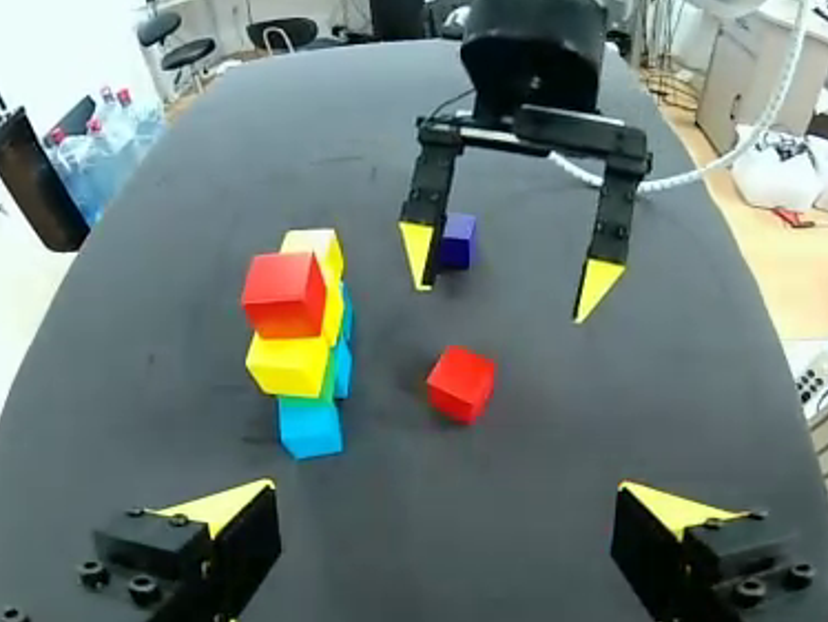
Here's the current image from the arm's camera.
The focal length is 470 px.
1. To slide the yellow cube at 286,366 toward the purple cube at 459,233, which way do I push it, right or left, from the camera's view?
right
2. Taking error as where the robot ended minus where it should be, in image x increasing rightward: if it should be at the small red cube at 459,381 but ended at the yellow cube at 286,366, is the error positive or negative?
negative
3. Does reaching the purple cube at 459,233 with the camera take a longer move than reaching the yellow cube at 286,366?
yes
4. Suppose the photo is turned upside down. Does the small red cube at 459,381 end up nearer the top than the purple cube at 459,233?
yes
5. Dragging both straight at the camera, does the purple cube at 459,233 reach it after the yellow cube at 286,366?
yes
